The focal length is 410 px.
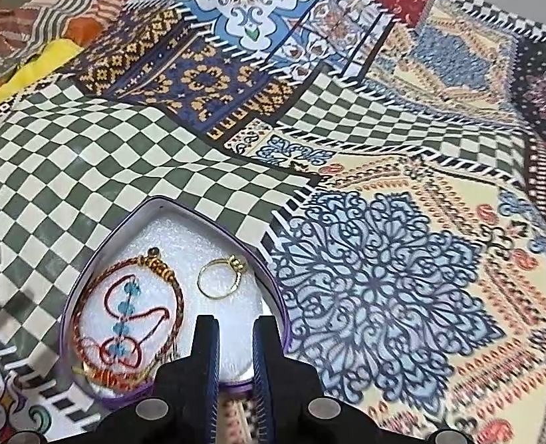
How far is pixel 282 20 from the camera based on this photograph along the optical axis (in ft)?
1.27

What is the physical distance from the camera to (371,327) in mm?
193

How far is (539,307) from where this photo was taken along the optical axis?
0.607 ft

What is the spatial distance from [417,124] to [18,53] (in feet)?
2.46

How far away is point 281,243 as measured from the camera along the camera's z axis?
21.6 cm

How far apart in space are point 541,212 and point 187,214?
24.9 centimetres

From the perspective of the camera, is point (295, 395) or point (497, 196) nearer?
point (295, 395)

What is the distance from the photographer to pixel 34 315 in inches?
7.59

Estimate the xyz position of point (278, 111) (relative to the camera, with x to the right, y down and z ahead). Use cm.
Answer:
(0.5, -9.3, 33.8)

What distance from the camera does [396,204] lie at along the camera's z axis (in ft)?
0.79

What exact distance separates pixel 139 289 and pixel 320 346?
90mm

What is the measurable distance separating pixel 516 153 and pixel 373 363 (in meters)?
0.22

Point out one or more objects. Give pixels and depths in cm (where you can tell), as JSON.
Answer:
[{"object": "heart-shaped jewelry box", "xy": [169, 215], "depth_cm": 20.5}, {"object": "gold ring", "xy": [220, 279]}, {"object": "patterned bedspread", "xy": [408, 188], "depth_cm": 25.4}]

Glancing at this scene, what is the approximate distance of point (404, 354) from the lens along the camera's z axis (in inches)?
7.26

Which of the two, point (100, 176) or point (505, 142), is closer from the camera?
point (100, 176)

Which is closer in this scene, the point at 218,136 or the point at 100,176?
the point at 100,176

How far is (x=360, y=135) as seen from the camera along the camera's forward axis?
319 millimetres

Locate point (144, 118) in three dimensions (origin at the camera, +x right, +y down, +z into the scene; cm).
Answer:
(-9.0, -7.4, 27.6)
